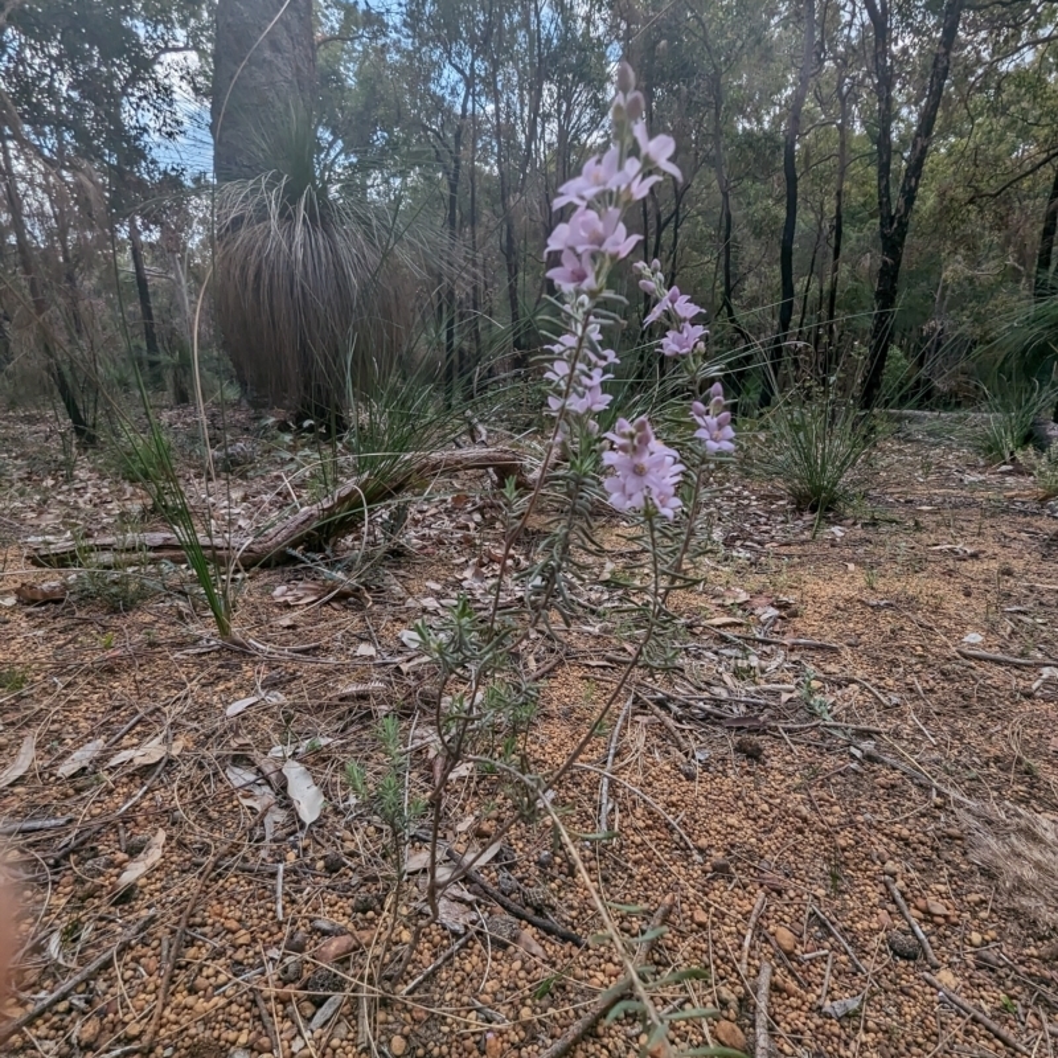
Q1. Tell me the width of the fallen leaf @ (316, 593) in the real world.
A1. approximately 23mm

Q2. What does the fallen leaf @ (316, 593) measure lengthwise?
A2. approximately 100mm

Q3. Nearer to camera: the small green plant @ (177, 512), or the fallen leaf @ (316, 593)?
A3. the small green plant

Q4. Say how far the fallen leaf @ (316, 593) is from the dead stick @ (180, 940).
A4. approximately 403mm

